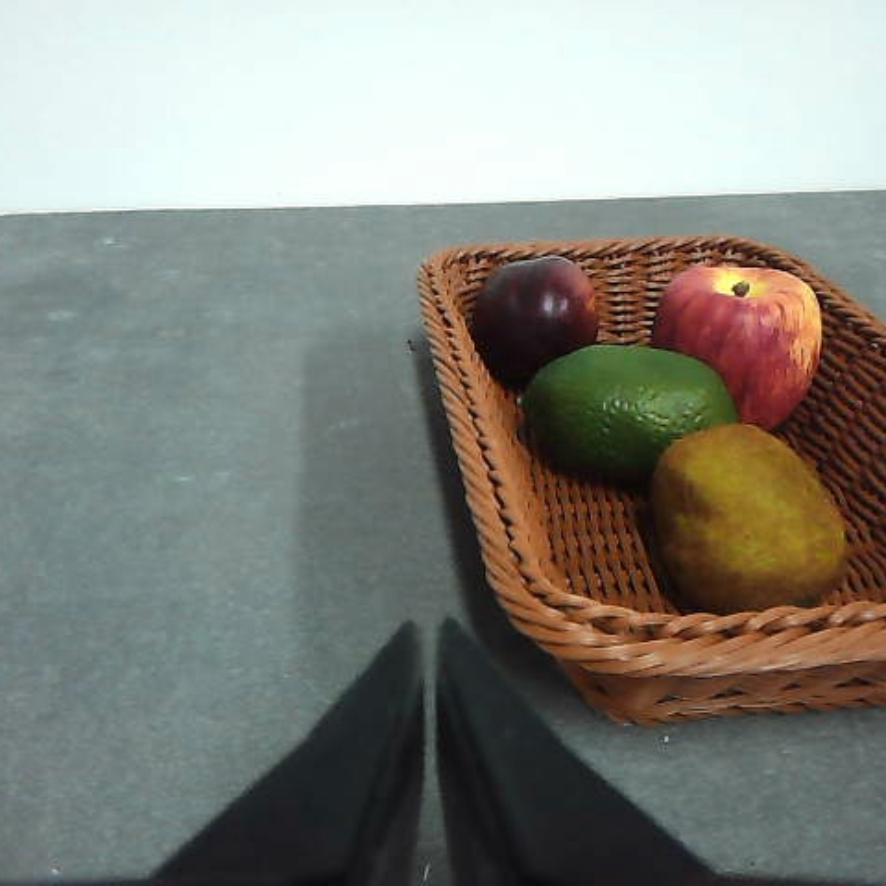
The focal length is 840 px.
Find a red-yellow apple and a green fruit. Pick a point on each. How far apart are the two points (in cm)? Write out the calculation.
Red-yellow apple: at (741, 333), depth ≈ 34.1 cm
Green fruit: at (628, 405), depth ≈ 31.5 cm
Difference in the image plane ≈ 6.0 cm
Depth difference = 34.1 − 31.5 = 2.6 cm
Total distance = √(difference in the image plane² + depth difference²) = √(6.0² + 2.6²) = 6.5 cm
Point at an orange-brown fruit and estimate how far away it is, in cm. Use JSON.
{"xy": [744, 517], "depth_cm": 26.1}
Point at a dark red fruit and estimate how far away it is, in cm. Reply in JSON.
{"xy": [534, 314], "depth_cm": 38.1}
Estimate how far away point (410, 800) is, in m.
0.104
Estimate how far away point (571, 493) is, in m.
0.341
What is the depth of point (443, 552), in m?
0.325
